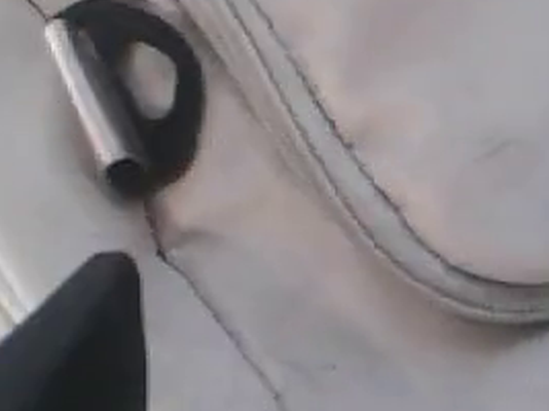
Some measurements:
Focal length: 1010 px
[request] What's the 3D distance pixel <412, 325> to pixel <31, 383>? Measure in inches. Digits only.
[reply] 4.2
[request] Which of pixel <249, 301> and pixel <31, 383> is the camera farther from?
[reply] pixel <249, 301>
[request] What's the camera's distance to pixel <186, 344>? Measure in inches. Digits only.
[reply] 7.1
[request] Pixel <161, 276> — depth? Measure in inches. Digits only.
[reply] 7.3
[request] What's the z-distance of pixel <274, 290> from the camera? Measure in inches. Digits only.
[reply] 7.4
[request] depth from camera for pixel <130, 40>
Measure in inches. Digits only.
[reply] 7.2
